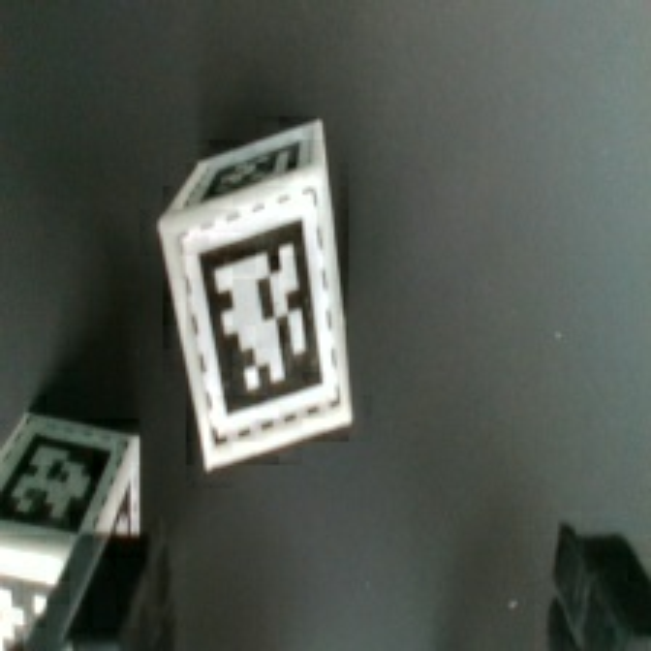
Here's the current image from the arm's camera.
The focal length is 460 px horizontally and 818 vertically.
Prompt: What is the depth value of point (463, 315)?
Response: Point (463, 315) sits about 12.3 centimeters away.

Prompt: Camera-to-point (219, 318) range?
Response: Depth: 9.0 centimeters.

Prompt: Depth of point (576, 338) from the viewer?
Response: Close to 12.5 centimeters.

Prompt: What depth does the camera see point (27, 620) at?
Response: 10.4 centimeters, roughly.

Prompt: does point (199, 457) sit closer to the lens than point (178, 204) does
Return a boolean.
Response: false

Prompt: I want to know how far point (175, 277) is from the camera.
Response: That's 8.7 centimeters.

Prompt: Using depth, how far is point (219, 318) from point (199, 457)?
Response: They're about 4.8 centimeters apart.

